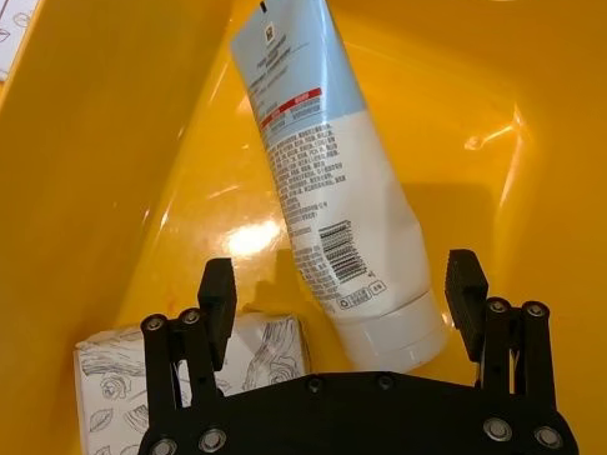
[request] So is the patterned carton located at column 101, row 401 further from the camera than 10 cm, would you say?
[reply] Yes
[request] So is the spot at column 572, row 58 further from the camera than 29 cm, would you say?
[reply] No
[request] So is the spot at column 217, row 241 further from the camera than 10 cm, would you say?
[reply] Yes
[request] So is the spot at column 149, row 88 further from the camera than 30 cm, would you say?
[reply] No
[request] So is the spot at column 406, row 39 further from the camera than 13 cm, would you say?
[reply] Yes
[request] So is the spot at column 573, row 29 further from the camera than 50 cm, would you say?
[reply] No
